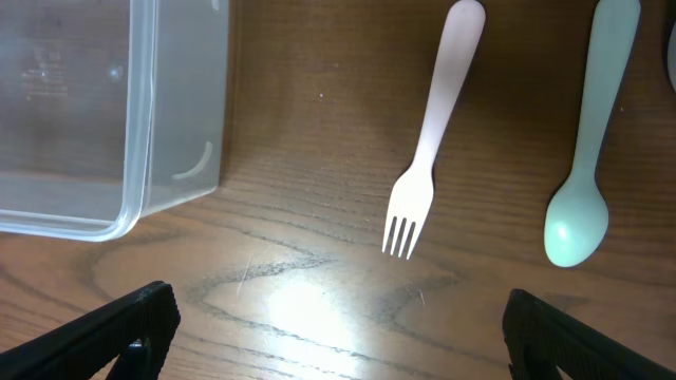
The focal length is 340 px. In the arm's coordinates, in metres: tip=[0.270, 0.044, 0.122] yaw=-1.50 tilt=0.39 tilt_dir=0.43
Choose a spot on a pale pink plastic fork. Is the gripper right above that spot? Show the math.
Pale pink plastic fork: pixel (412, 195)
Where the gripper would land: (365, 228)
Offset right in the picture ≈ 0.031 m
Offset up in the picture ≈ 0.023 m
Picture right, in the arm's axes = (cos(yaw), sin(yaw)) = (cos(-1.50), sin(-1.50)) = (0.071, -0.997)
Picture up, in the arm's axes = (-sin(yaw), cos(yaw)) = (0.997, 0.071)
Move = offset right × picture right + offset up × picture up = 0.031 × (0.071, -0.997) + 0.023 × (0.997, 0.071) = (0.025, -0.029) m
New position = tip + move = (0.270, 0.044) + (0.025, -0.029) = (0.295, 0.015) m
Distance to move = √(0.025² + (-0.029)²) = 0.038 m
Lined up (within 0.02 m)? 0.038 ≥ 0.02, so no
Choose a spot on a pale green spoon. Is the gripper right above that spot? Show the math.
Pale green spoon: pixel (576, 221)
Where the gripper would land: (365, 228)
Offset right in the picture ≈ 0.125 m
Offset up in the picture ≈ 0.009 m
Picture right, in the arm's axes = (cos(yaw), sin(yaw)) = (cos(-1.50), sin(-1.50)) = (0.071, -0.997)
Picture up, in the arm's axes = (-sin(yaw), cos(yaw)) = (0.997, 0.071)
Move = offset right × picture right + offset up × picture up = 0.125 × (0.071, -0.997) + 0.009 × (0.997, 0.071) = (0.018, -0.124) m
New position = tip + move = (0.270, 0.044) + (0.018, -0.124) = (0.288, -0.080) m
Distance to move = √(0.018² + (-0.124)²) = 0.125 m
Lined up (within 0.02 m)? 0.125 ≥ 0.02, so no
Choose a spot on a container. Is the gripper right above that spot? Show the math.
Container: pixel (113, 68)
Where the gripper would land: (365, 228)
Offset right in the picture ≈ -0.179 m
Offset up in the picture ≈ 0.111 m
Picture right, in the arm's axes = (cos(yaw), sin(yaw)) = (cos(-1.50), sin(-1.50)) = (0.071, -0.997)
Picture up, in the arm's axes = (-sin(yaw), cos(yaw)) = (0.997, 0.071)
Move = offset right × picture right + offset up × picture up = -0.179 × (0.071, -0.997) + 0.111 × (0.997, 0.071) = (0.098, 0.186) m
New position = tip + move = (0.270, 0.044) + (0.098, 0.186) = (0.368, 0.230) m
Distance to move = √(0.098² + 0.186²) = 0.210 m
Lined up (within 0.02 m)? 0.210 ≥ 0.02, so no
